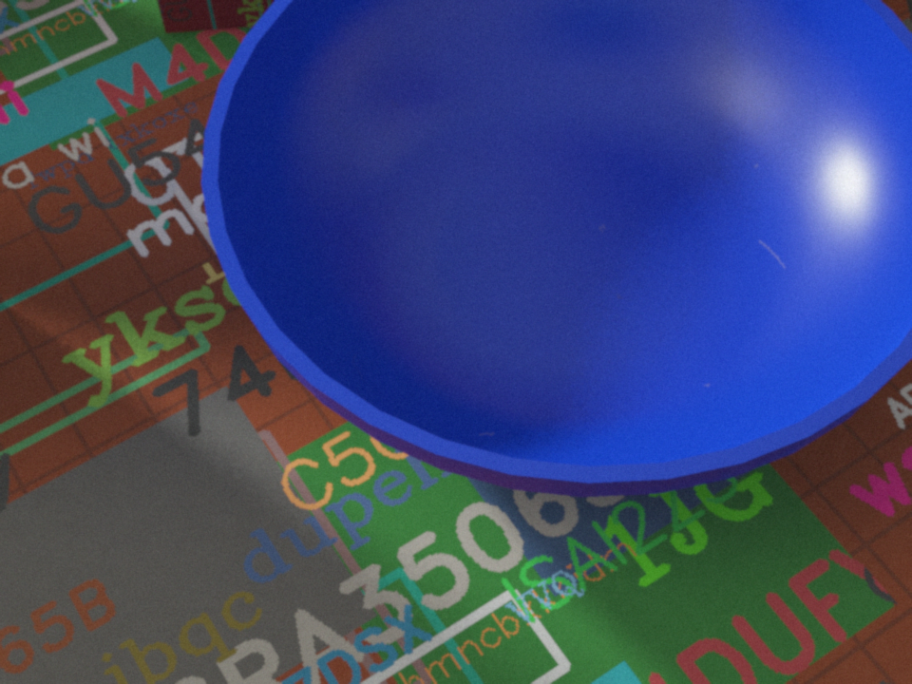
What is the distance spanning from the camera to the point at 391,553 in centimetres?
25.3

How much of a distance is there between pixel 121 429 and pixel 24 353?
0.094 feet

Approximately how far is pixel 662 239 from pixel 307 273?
0.076 meters

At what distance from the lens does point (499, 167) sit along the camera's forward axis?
0.298 meters

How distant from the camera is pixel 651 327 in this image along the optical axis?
0.275 m

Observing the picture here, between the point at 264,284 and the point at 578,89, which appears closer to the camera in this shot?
the point at 264,284

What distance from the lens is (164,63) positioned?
32.2 centimetres

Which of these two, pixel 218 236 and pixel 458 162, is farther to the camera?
pixel 458 162

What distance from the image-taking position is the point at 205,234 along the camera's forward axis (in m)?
0.294

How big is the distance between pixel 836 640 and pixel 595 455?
0.054m

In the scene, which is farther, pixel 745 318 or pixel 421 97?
pixel 421 97

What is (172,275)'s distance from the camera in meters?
0.288

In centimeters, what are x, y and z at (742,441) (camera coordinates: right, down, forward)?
(5.2, 1.8, 24.3)

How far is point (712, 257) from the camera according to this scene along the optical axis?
0.931 feet

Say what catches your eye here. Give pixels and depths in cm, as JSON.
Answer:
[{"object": "bowl", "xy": [573, 226], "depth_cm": 28.9}]

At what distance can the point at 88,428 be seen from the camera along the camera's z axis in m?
0.268

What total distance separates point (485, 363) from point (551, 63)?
78mm

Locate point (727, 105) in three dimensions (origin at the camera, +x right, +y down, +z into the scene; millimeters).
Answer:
(60, -52, 298)
